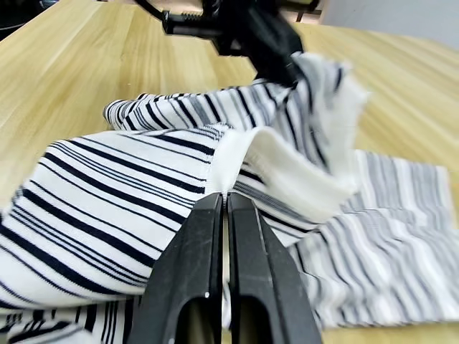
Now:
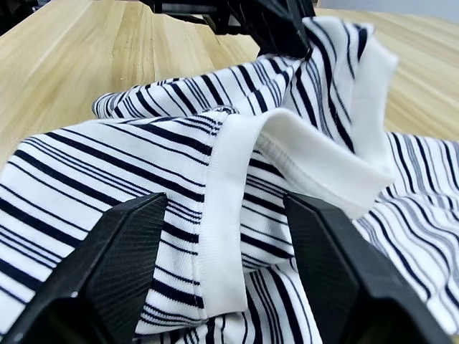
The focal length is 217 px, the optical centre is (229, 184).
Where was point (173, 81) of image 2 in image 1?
[179, 96]
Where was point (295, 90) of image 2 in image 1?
[283, 114]
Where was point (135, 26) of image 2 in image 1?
[143, 32]
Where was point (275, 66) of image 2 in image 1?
[267, 92]
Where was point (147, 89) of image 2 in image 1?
[155, 102]
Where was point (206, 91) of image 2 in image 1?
[206, 109]
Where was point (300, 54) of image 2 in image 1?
[288, 84]
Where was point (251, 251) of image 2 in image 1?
hidden
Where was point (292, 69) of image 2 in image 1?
[281, 96]
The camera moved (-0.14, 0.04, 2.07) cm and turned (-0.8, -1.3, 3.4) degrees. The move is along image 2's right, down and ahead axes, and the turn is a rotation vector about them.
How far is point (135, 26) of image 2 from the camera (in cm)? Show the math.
Match in image 1: (143, 32)
Lens distortion: small
Corrected for the turn = (143, 32) rotated by (0.8, 1.3, -3.4) degrees = (139, 34)
Disparity in y = 34 − 26 = 8 px, too small to triangulate
Depth by eye ≈ 38.7 cm
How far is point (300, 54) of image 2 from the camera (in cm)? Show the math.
Match in image 1: (288, 84)
Lens distortion: small
Corrected for the turn = (288, 84) rotated by (0.8, 1.3, -3.4) degrees = (288, 76)
Disparity in y = 76 − 54 = 22 px
Pixels from centre = 76 − 184 = -108 px
Depth = (focal length × move down − pixels from centre × move ahead) / disparity = (217 × 0.04 − (-108) × 2.07) / 22 = (8.68 − (-223.56)) / 22 = 232.24 / 22 = 10.6 cm
